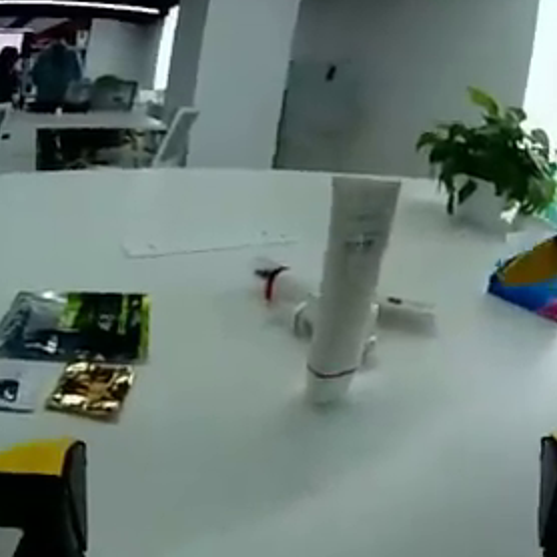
[INFO] estimated width of the tall white tube: 1.5 inches
[INFO] farthest of the potted plant and the small gold packet: the potted plant
[INFO] the tall white tube/the dark green sachet farther from lens: the dark green sachet
[INFO] the white table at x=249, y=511 distance from viewpoint: 8.9 inches
